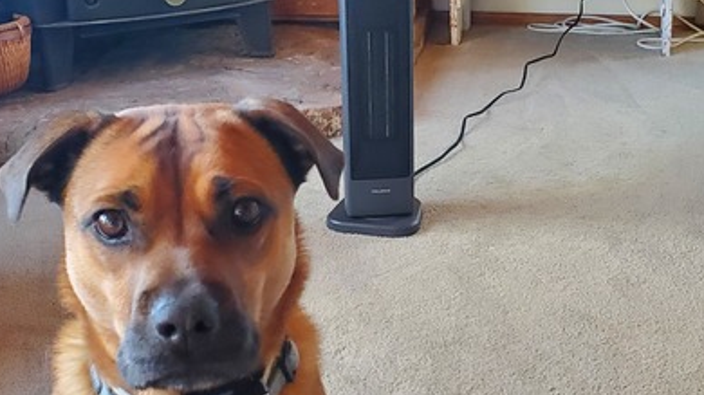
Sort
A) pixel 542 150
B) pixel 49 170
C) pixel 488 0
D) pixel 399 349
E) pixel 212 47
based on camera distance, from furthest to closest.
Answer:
pixel 488 0 → pixel 212 47 → pixel 542 150 → pixel 399 349 → pixel 49 170

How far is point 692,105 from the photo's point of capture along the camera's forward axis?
307 centimetres

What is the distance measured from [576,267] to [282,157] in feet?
3.73

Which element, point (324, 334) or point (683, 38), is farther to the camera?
point (683, 38)

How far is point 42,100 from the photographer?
2840mm

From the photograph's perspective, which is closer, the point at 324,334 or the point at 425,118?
the point at 324,334

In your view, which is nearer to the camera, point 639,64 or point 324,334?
point 324,334

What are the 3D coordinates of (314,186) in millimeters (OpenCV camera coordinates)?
(-87, -26, 2534)

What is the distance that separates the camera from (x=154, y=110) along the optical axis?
1.07m

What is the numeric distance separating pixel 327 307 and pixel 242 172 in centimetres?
97

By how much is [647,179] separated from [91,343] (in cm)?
178

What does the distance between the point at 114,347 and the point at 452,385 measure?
798 mm

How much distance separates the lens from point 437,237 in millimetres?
2236

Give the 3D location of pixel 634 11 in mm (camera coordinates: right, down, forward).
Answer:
(1075, -707, 4022)

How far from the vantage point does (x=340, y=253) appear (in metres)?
2.17

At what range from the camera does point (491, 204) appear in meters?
2.39

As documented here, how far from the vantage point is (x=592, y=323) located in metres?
1.88

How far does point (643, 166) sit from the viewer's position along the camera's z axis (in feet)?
8.56

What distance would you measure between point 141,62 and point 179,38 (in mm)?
288

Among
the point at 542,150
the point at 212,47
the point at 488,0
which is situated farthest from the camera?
the point at 488,0

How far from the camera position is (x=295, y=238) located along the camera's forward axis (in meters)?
1.08

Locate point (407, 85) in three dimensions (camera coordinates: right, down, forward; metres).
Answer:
(0.11, -0.23, 2.21)

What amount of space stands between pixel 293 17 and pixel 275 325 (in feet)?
8.82
